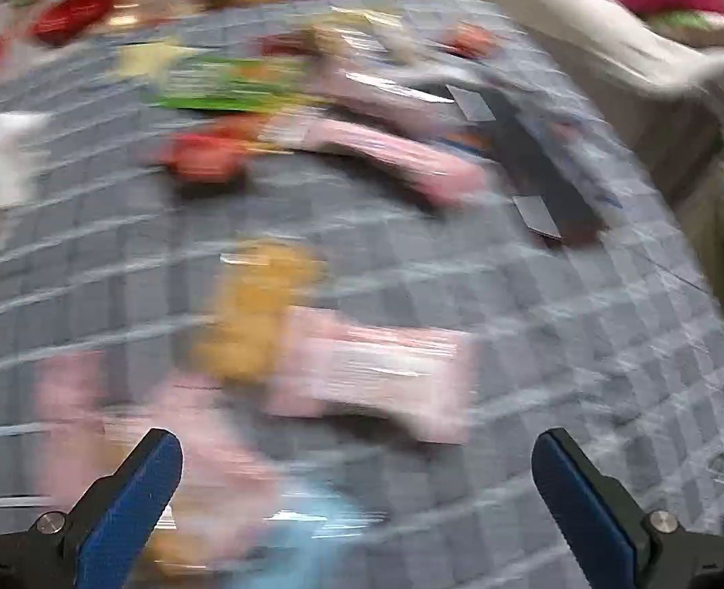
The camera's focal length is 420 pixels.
grey checked tablecloth position in the image: 536,326
depth separation the spot at 364,509 to the spot at 69,113: 11.8 centimetres.
